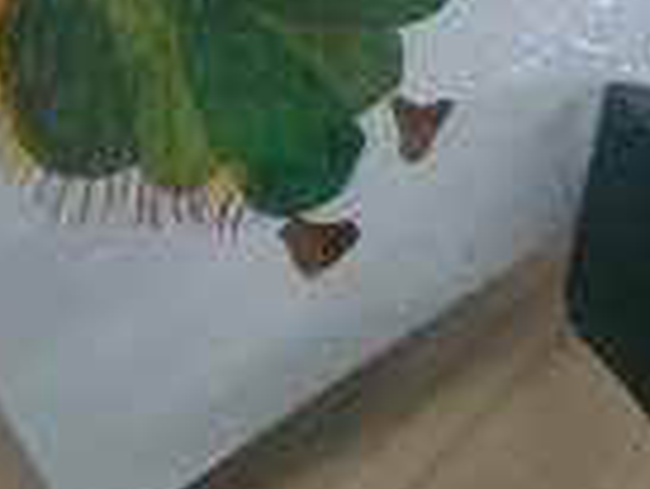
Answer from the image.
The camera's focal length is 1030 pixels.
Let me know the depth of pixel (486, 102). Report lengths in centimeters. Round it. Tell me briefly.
Judging by eye, pixel (486, 102) is 9 centimeters from the camera.
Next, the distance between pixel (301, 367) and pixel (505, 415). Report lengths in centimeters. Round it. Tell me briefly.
The distance of pixel (301, 367) from pixel (505, 415) is about 4 centimeters.
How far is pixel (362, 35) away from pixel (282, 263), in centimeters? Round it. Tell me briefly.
Pixel (362, 35) and pixel (282, 263) are 2 centimeters apart.
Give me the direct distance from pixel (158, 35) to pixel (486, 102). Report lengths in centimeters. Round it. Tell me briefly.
The estimated distance from pixel (486, 102) to pixel (158, 35) is 3 centimeters.
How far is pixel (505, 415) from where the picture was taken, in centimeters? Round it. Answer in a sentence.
From where the picture was taken, pixel (505, 415) is about 12 centimeters away.
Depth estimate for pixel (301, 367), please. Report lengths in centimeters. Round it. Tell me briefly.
The range from the camera to pixel (301, 367) is 9 centimeters.
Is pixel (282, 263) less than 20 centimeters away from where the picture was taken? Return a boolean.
True
